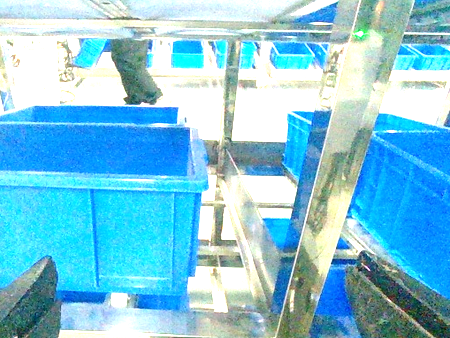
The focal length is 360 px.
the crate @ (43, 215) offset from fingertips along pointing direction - 0.28 m.
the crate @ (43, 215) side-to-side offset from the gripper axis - Left: 0.17 m.
